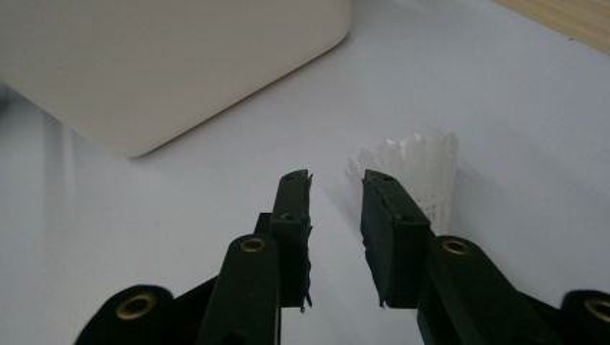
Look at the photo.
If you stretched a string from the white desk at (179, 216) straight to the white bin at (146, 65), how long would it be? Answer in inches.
4.2
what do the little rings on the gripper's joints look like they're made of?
brass-coloured metal
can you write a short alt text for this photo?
a black robot gripper reaches toward a white shuttlecock on a white surface, with a pale rounded container behind.
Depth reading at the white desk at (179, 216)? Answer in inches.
9.0
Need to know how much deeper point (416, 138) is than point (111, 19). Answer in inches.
1.6
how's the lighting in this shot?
it's fairly dim and flat, with soft shadows and muted greyish tones.
